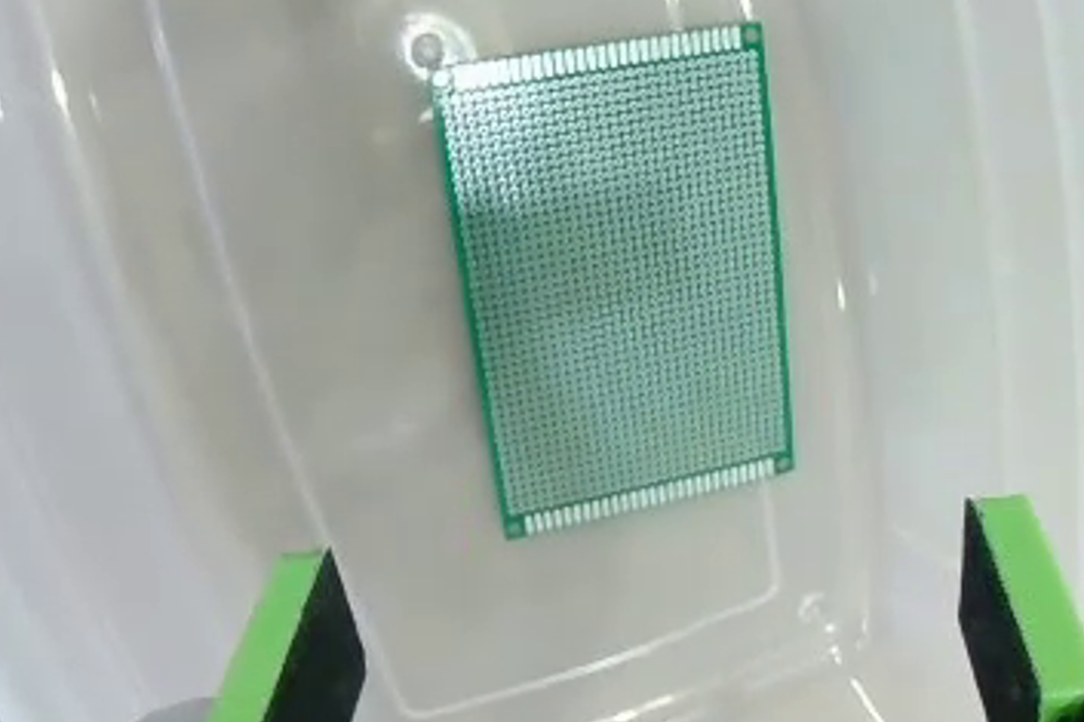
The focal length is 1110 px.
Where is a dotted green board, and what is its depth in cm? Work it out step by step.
Location: (615, 161)
Edge pixels: (464, 303), (777, 259)
Apparent size = √((777 - 464)² + (303 - 259)²) = 316 px
Actual size ≈ 8.0 cm
Depth = focal length × actual size / apparent size = 1110 × 8.0 / 316 = 28.1 cm
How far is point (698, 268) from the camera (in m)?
0.28
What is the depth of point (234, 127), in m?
0.24
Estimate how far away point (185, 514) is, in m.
0.26
